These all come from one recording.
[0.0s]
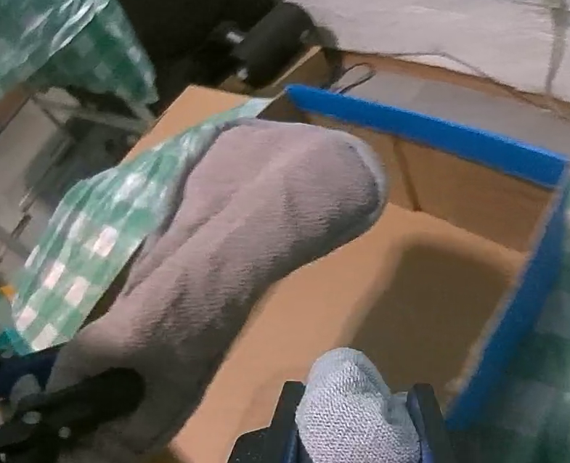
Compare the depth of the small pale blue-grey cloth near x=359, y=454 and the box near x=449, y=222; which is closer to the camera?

the small pale blue-grey cloth

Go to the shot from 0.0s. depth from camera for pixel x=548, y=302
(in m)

0.259 m

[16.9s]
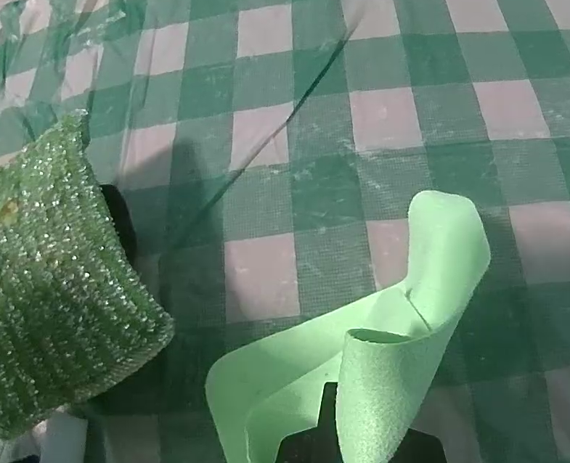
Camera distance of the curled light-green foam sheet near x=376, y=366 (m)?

0.090 m

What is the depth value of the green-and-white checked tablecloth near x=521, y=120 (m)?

0.181 m

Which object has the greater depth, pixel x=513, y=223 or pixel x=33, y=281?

pixel x=513, y=223

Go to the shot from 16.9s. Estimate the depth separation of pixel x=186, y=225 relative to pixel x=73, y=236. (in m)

0.053 m

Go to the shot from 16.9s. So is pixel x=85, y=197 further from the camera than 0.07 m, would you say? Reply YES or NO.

YES

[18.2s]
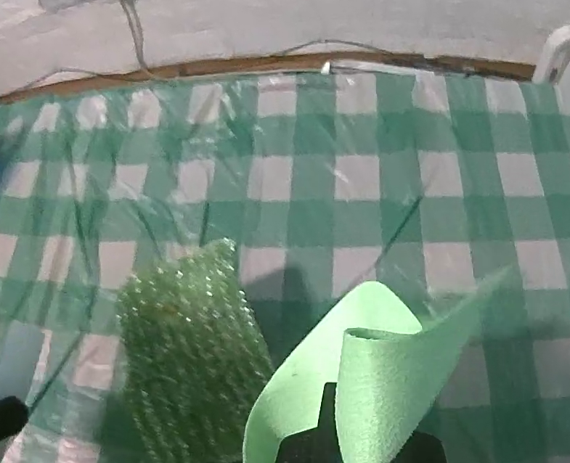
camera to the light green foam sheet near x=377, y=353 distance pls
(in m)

0.092 m

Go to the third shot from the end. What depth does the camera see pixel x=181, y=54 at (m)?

0.977 m

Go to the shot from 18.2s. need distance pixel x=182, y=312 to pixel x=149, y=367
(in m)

0.031 m

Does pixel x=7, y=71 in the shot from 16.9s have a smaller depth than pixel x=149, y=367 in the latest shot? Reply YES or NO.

NO

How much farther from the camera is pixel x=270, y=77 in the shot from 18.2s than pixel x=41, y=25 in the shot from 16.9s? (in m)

0.073 m

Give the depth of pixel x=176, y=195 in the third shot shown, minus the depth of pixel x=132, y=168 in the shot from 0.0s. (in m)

-0.216 m

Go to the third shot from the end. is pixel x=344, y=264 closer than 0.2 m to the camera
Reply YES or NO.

NO

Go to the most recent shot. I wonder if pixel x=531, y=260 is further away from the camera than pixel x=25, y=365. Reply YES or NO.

YES

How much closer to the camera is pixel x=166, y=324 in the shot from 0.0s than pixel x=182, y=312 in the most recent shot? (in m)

0.057 m

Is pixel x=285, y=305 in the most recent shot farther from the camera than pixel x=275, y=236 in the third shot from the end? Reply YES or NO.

YES

